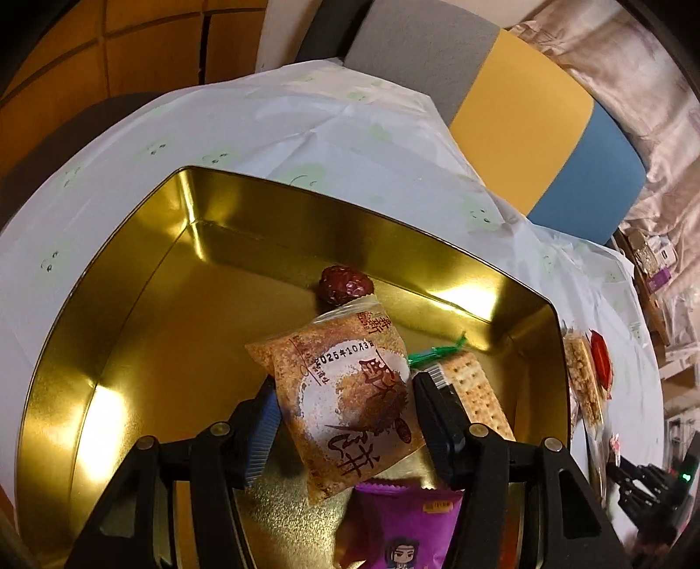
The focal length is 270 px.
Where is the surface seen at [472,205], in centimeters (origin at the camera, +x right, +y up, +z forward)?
(14.2, 11.3, 27.0)

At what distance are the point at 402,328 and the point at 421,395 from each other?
7.6 centimetres

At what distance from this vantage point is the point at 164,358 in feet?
0.412

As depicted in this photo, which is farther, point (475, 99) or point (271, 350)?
point (475, 99)

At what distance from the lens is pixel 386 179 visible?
25.1cm

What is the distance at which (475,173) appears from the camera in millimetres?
364

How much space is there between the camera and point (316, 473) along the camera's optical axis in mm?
93

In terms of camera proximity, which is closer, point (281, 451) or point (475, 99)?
point (281, 451)

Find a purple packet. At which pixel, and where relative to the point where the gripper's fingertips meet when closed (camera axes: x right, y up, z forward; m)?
(407, 516), offset (0.026, -0.059, -0.040)

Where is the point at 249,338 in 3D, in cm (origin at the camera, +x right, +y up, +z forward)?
(-5.6, -1.9, 14.6)

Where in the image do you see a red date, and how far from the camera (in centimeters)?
[345,284], 15.4 centimeters

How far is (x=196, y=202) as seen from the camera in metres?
0.155

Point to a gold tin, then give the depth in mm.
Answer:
[306, 205], 149 mm

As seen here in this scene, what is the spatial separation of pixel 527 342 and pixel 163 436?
0.246m

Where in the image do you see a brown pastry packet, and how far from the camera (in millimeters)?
[350,416], 101 millimeters

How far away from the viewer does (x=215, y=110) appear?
253 mm

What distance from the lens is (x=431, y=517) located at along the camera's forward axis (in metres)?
0.089

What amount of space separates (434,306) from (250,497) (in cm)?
16.9

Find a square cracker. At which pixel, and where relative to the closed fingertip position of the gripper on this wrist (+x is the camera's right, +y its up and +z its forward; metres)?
[474,389], offset (0.070, -0.012, 0.001)

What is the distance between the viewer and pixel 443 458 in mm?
71

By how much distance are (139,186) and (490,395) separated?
1.035ft

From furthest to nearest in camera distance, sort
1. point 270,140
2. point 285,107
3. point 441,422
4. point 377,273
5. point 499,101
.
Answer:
point 499,101 > point 285,107 > point 270,140 > point 377,273 > point 441,422
